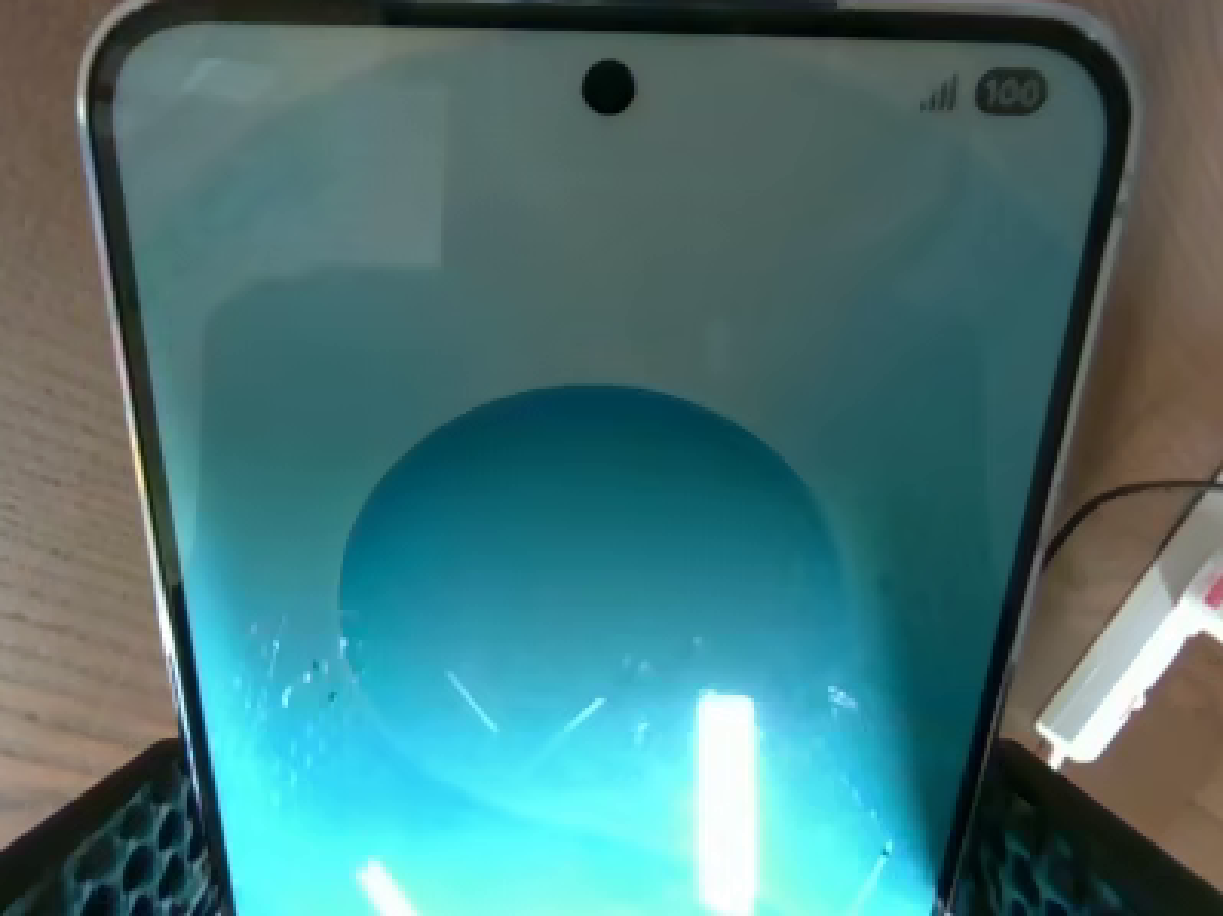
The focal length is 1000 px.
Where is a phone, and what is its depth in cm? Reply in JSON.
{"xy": [608, 268], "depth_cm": 6.9}
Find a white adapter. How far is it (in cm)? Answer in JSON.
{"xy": [1215, 589], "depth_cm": 52.8}
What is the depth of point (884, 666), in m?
0.082
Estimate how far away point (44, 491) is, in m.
0.208
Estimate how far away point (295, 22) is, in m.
0.064
